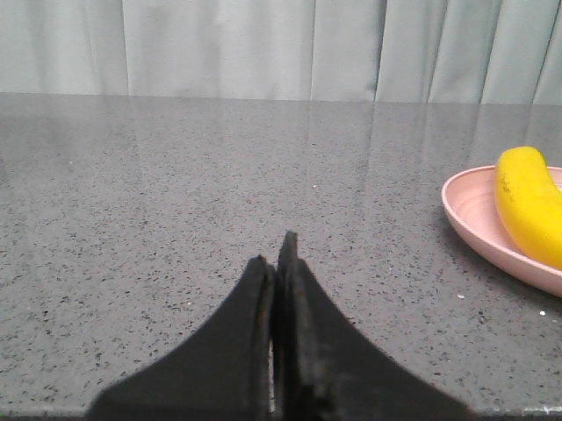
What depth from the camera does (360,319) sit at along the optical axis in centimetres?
23.6

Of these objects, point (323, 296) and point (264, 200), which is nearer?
point (323, 296)

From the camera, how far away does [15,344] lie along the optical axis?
0.703ft

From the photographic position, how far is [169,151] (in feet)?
1.596

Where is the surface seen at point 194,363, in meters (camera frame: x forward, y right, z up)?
(0.062, -0.012, -0.025)

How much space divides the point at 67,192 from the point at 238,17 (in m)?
0.456

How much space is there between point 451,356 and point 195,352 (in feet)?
0.610

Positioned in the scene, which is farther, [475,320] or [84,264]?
[84,264]

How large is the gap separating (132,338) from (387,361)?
0.186m

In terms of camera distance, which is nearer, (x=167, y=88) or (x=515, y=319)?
(x=515, y=319)

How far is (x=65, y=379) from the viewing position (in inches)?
7.70

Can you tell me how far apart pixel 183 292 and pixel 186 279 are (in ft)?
0.042

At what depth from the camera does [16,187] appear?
15.17 inches

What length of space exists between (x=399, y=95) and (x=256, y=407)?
76.4 centimetres

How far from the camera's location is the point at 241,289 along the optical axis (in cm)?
9.3

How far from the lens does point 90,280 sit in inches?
10.37

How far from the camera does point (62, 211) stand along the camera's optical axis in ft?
1.131

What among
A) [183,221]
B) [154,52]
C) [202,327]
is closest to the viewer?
[202,327]

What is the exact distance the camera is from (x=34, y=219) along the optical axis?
1.088 feet

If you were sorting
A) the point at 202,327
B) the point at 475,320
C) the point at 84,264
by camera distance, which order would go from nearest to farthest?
1. the point at 202,327
2. the point at 475,320
3. the point at 84,264

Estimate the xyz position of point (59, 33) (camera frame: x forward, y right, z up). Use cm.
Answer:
(71.7, -36.7, 26.0)

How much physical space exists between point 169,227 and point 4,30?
1.995 ft

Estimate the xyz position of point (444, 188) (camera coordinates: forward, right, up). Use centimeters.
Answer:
(33.4, 12.6, 0.2)
